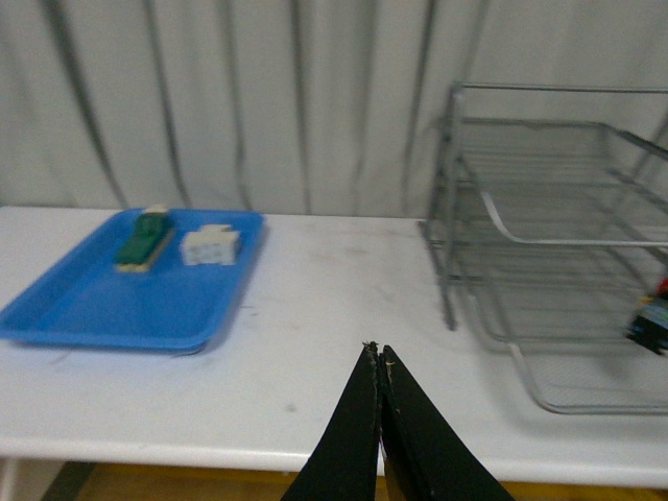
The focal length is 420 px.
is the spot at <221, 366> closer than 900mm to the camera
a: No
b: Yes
b
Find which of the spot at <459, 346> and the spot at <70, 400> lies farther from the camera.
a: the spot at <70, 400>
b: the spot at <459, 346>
b
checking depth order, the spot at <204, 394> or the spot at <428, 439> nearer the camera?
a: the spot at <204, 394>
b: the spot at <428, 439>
b
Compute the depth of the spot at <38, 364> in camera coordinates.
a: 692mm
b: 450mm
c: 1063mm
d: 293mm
b
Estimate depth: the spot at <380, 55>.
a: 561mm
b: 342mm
a
